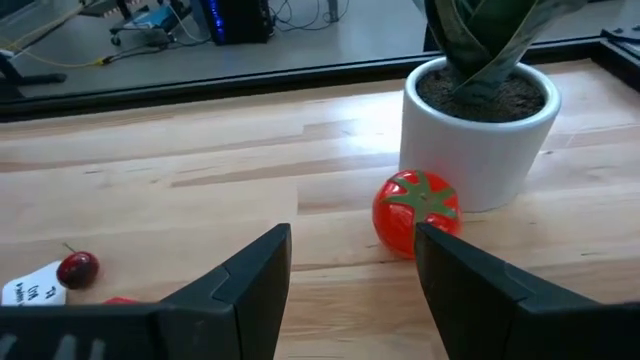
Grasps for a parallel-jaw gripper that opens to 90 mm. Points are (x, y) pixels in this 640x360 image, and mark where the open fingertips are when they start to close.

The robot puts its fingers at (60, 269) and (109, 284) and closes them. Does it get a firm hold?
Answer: Yes

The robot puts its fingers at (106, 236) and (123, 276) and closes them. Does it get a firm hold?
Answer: No

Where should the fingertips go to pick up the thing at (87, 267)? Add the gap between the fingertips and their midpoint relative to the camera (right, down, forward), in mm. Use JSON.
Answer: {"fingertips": [[50, 315], [113, 242]], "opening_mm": 56, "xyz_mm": [-166, 66, 221]}

